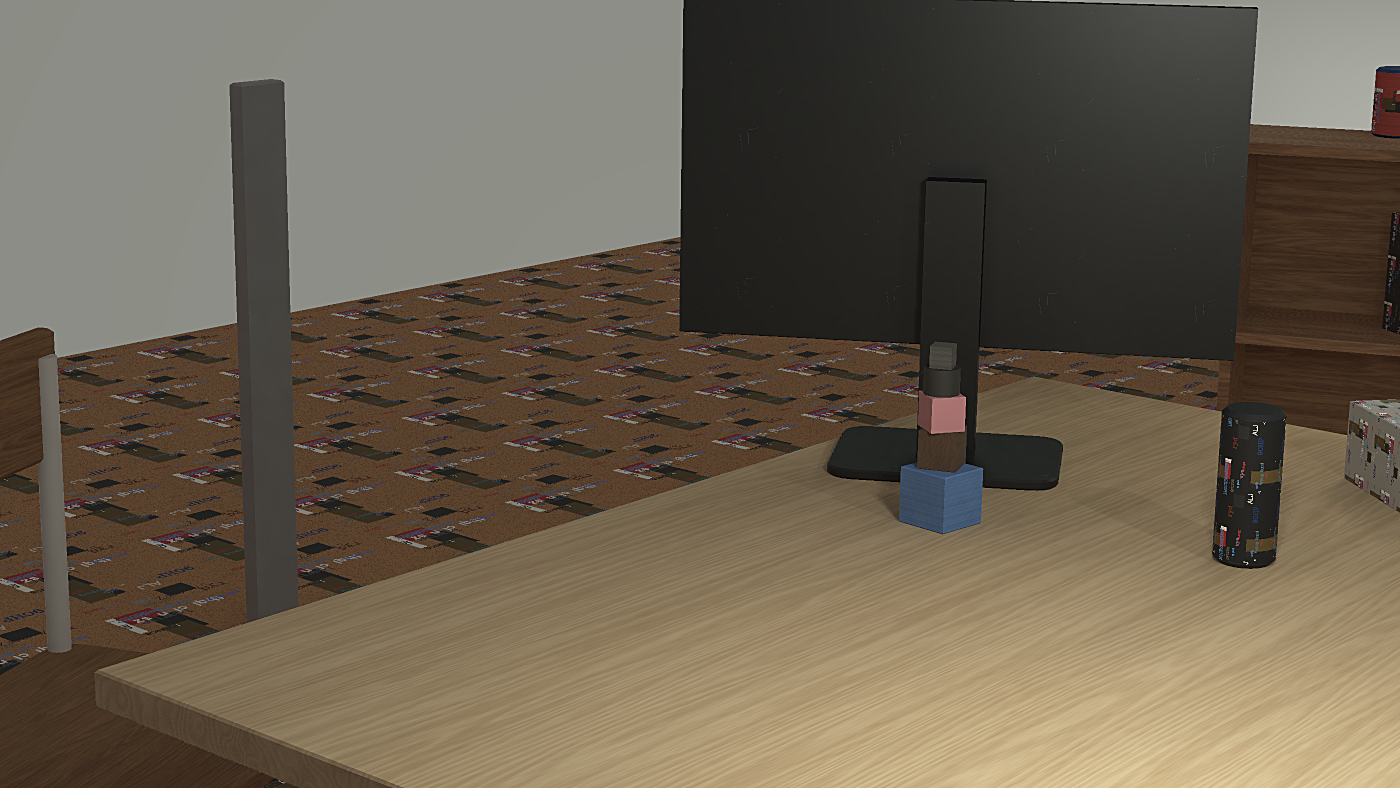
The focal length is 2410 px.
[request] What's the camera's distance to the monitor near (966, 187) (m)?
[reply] 2.25
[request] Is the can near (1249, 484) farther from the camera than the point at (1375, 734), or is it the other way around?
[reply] can near (1249, 484)
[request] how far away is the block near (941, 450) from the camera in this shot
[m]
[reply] 2.12
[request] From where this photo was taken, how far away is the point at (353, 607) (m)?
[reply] 1.90
